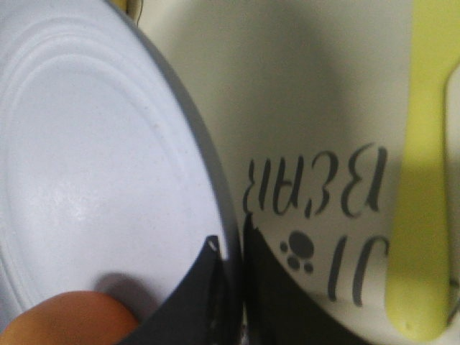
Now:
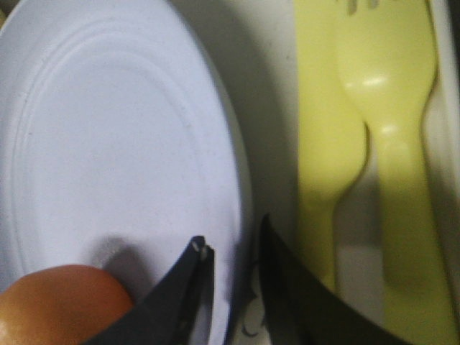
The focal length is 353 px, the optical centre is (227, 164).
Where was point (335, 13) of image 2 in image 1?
out of view
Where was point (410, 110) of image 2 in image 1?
out of view
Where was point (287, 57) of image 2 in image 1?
out of view
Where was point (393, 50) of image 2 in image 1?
out of view
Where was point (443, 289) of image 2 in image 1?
out of view
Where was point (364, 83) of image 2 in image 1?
out of view
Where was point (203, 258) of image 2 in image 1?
on the gripper
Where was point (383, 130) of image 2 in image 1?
out of view
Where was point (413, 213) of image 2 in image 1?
out of view
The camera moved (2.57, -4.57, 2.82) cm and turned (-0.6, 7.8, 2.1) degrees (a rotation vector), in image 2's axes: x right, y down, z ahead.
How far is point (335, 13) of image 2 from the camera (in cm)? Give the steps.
Same point in image 1: out of view, so can't triangulate
Depth by eye ~ 11.1 cm
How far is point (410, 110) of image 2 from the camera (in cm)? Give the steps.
Same point in image 1: out of view, so can't triangulate
Depth by eye ~ 9.8 cm
